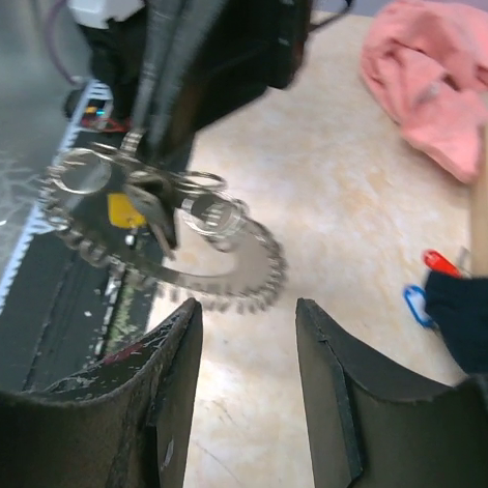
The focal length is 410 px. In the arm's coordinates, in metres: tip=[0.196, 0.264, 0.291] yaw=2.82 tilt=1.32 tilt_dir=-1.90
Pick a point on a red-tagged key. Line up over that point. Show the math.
Red-tagged key: at (435, 261)
Where the gripper would land: (240, 394)
Gap right in the picture ≈ 0.222 m
Gap up in the picture ≈ 0.148 m
Picture right, in the arm's axes = (cos(yaw), sin(yaw)) = (cos(2.82), sin(2.82)) = (-0.949, 0.316)
Picture up, in the arm's axes = (-sin(yaw), cos(yaw)) = (-0.316, -0.949)
Move = gap right * picture right + gap up * picture up = 0.222 * (-0.949, 0.316) + 0.148 * (-0.316, -0.949) = (-0.257, -0.070) m
Goal = tip + move = (0.196, 0.264) + (-0.257, -0.070) = (-0.061, 0.194) m
Distance to move = sqrt((-0.257)^2 + (-0.070)^2) = 0.266 m
Already lined up (within 0.02 m)? 0.266 >= 0.02, so no
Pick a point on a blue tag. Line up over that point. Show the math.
Blue tag: at (414, 295)
Where the gripper would land: (240, 394)
Gap right in the picture ≈ 0.191 m
Gap up in the picture ≈ 0.106 m
Picture right, in the arm's axes = (cos(yaw), sin(yaw)) = (cos(2.82), sin(2.82)) = (-0.949, 0.316)
Picture up, in the arm's axes = (-sin(yaw), cos(yaw)) = (-0.316, -0.949)
Move = gap right * picture right + gap up * picture up = 0.191 * (-0.949, 0.316) + 0.106 * (-0.316, -0.949) = (-0.215, -0.040) m
Goal = tip + move = (0.196, 0.264) + (-0.215, -0.040) = (-0.019, 0.224) m
Distance to move = sqrt((-0.215)^2 + (-0.040)^2) = 0.219 m
Already lined up (within 0.02 m)? 0.219 >= 0.02, so no
